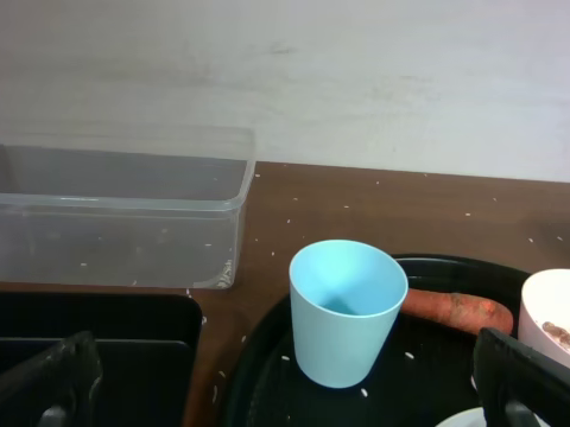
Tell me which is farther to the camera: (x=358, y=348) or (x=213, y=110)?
(x=213, y=110)

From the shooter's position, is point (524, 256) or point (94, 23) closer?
point (524, 256)

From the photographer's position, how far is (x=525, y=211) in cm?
52.3

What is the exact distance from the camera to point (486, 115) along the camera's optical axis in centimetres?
57.3

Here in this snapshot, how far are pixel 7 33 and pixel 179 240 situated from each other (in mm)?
477

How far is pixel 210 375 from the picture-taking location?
27.9 cm

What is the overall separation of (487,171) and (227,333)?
0.510 m

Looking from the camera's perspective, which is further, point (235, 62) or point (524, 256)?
point (235, 62)

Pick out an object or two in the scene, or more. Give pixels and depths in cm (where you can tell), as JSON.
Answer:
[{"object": "carrot", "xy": [457, 310], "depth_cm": 31.0}, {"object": "round black tray", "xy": [438, 363], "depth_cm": 29.4}, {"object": "blue cup", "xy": [347, 311]}]

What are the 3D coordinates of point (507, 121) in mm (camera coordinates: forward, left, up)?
(576, -338, 139)

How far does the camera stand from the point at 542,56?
52.8cm

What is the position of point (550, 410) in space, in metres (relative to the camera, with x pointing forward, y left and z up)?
(0.068, -0.048, -0.036)

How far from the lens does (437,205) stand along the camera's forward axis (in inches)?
20.76

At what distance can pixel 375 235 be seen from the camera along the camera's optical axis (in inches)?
17.85

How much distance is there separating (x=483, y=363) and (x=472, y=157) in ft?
1.927

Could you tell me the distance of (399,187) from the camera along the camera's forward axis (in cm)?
57.0

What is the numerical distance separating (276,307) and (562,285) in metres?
0.244

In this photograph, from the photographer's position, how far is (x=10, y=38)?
1.828 ft
